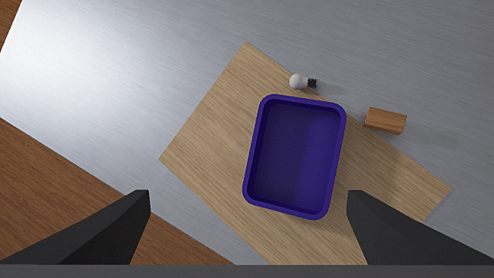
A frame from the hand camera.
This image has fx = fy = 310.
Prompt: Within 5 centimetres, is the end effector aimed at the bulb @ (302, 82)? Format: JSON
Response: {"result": false}

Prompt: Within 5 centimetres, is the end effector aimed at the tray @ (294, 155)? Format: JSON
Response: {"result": false}

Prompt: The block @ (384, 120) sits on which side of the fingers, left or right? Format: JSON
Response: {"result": "right"}

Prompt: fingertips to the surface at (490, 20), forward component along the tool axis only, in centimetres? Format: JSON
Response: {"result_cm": 31.2}

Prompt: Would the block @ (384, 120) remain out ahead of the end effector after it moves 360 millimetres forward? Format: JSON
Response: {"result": false}

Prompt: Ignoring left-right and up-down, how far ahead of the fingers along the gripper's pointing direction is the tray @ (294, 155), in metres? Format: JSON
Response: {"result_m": 0.310}

